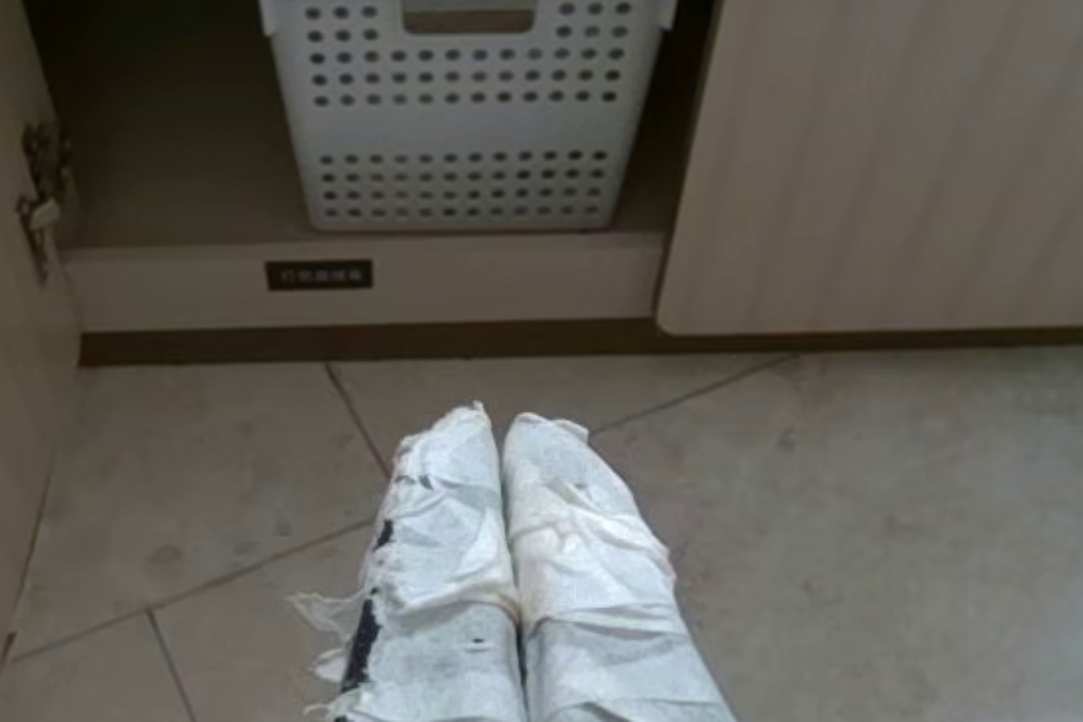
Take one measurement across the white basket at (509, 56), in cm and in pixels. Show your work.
Actual span: about 23.2 cm
Edge pixels: (282, 88), (661, 35)
Span in the image = sqrt((661 - 282)^2 + (88 - 35)^2) = 383 px
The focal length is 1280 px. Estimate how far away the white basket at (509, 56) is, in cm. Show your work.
Distance from the camera = focal length * actual span / span in the image = 1280 * 23.2 / 383 = 77.5 cm
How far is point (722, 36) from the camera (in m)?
0.68
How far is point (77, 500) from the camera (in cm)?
87.4
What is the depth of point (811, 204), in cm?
78.3
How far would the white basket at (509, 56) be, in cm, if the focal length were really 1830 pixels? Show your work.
Distance from the camera = focal length * actual span / span in the image = 1830 * 23.2 / 383 = 110.9 cm
